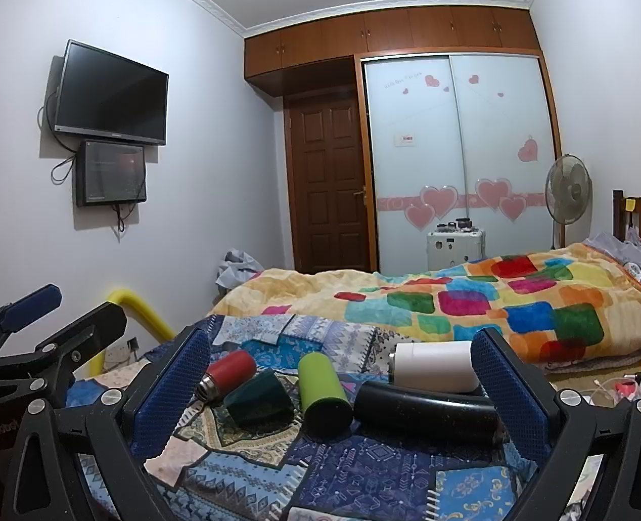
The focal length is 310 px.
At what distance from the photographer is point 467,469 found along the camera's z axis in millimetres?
267

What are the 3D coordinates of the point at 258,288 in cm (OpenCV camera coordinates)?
(-21.9, 10.0, 109.3)

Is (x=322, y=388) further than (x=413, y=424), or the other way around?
(x=322, y=388)

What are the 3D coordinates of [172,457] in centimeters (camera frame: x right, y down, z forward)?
(-19.5, 25.5, 31.3)

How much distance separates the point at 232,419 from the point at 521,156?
7.841 feet

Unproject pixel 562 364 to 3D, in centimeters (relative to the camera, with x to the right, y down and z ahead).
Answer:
(63.4, 28.8, 61.3)

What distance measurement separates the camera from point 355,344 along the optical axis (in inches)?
29.09

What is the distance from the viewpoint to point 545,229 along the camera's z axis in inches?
74.65

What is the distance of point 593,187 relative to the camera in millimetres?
1354

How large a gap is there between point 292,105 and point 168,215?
1961 millimetres

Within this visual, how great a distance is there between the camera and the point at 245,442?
0.358 m

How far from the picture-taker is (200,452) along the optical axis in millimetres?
335

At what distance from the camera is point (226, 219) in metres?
2.246

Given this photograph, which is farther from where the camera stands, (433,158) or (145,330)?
(433,158)

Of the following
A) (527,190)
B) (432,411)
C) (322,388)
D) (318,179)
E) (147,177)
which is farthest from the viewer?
(318,179)

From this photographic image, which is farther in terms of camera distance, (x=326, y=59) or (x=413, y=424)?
(x=326, y=59)

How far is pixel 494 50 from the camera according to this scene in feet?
5.680

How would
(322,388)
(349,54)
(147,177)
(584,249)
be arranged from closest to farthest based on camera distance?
(322,388)
(584,249)
(147,177)
(349,54)

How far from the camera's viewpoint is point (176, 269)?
5.618 ft

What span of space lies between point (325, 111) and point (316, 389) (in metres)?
2.976

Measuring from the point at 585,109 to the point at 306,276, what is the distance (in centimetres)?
197.5

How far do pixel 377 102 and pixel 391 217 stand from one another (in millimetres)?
903

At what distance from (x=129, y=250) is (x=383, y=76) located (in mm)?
2125
